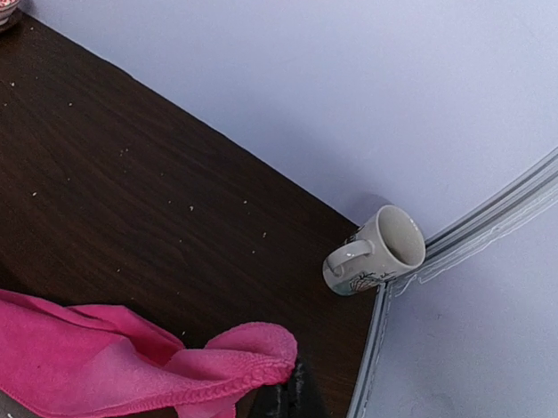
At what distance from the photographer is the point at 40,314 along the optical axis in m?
0.235

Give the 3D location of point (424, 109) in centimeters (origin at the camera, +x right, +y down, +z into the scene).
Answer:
(19.8, -13.5, 36.3)

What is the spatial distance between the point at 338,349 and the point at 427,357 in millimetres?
136

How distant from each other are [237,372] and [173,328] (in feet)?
0.872

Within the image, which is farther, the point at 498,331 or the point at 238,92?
the point at 238,92

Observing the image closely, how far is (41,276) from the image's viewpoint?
26.7 cm

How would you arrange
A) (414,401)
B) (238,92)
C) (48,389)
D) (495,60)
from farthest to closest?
(238,92) → (414,401) → (495,60) → (48,389)

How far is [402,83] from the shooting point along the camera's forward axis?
1.155ft

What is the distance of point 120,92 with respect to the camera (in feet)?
1.501

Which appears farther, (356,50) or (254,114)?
(254,114)

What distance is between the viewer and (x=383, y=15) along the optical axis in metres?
0.303

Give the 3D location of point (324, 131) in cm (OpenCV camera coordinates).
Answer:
(6.9, -11.8, 44.5)

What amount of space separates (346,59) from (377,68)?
0.141 feet

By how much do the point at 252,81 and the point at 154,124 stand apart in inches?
6.92

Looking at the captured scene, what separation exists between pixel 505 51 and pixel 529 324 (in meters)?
0.332

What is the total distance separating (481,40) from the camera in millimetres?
271

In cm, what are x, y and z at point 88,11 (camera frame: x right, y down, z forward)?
(-37.0, -38.2, 41.5)

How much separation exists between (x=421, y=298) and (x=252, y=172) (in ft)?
1.191

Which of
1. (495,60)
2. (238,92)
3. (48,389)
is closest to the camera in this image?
(48,389)

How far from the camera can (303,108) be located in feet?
1.417

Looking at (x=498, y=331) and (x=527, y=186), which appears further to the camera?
(x=527, y=186)

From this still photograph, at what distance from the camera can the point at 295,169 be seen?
0.512m

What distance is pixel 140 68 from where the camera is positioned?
18.67 inches
